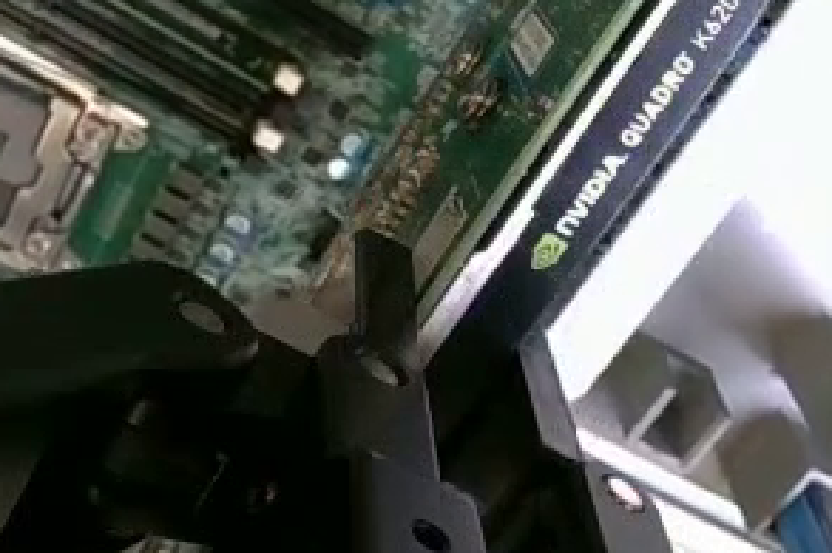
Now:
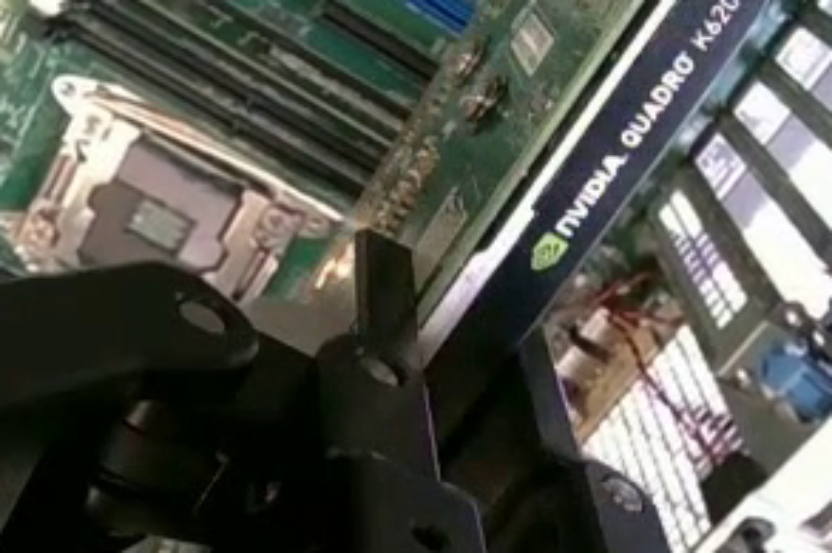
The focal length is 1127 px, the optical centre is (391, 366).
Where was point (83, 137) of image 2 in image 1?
out of view
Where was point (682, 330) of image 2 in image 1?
hidden
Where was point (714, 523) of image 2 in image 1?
hidden
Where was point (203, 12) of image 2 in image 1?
out of view
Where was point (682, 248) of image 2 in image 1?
hidden
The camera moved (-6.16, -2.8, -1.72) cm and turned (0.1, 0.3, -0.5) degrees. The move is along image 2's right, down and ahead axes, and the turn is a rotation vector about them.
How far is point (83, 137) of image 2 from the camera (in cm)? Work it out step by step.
Match in image 1: out of view, so can't triangulate
Estimated depth: about 37.3 cm
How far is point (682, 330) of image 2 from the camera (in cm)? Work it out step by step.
Match in image 1: hidden, so can't triangulate
Estimated depth: about 36.8 cm
